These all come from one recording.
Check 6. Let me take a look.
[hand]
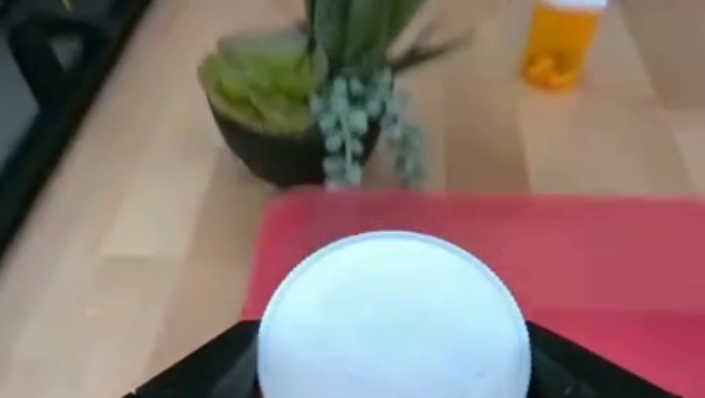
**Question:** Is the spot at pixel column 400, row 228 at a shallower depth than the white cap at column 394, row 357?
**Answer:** no

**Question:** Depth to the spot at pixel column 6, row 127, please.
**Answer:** From the lens, the spot at pixel column 6, row 127 is about 61.0 inches away.

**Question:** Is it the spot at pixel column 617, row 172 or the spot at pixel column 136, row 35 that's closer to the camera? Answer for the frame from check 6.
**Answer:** From the camera's viewpoint, the closer of the spot at pixel column 617, row 172 and the spot at pixel column 136, row 35 is the spot at pixel column 617, row 172.

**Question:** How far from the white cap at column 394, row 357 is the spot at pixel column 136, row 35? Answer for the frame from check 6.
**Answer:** Between the spot at pixel column 136, row 35 and the white cap at column 394, row 357, the distance is 16.9 inches.

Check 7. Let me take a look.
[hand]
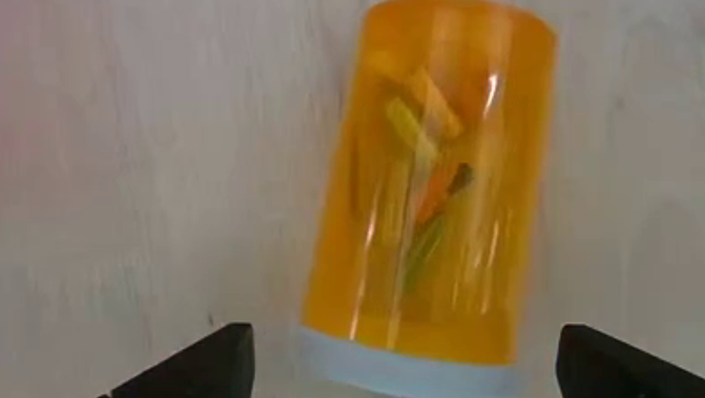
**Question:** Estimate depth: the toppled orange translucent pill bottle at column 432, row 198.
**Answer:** The distance from the camera to the toppled orange translucent pill bottle at column 432, row 198 is 4.3 inches.

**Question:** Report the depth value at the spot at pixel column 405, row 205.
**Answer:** Looking through the camera, the spot at pixel column 405, row 205 is about 4.3 inches away.

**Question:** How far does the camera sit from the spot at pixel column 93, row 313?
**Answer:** The spot at pixel column 93, row 313 lies at roughly 5.5 inches from the camera.

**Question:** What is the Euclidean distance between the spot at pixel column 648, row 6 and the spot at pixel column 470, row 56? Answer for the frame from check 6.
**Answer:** From the spot at pixel column 648, row 6 to the spot at pixel column 470, row 56 it is 6.1 inches.

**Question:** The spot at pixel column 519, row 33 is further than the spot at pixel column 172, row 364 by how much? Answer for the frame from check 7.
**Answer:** The spot at pixel column 519, row 33 sits deeper in the scene than the spot at pixel column 172, row 364, by 1.2 inches.

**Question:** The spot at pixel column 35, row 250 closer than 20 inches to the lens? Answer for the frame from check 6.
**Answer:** yes

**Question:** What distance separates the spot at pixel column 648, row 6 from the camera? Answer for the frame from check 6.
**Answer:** From where the picture was taken, the spot at pixel column 648, row 6 is about 18.3 inches away.

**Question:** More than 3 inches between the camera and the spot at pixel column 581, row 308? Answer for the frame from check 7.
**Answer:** yes

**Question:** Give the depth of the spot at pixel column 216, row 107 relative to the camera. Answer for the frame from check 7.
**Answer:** Relative to the camera, the spot at pixel column 216, row 107 sits at a depth of 5.6 inches.

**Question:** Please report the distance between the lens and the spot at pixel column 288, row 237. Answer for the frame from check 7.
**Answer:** The camera's distance to the spot at pixel column 288, row 237 comes out to 5.5 inches.

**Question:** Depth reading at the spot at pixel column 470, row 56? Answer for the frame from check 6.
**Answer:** The spot at pixel column 470, row 56 appears at a camera distance of 16.8 inches.

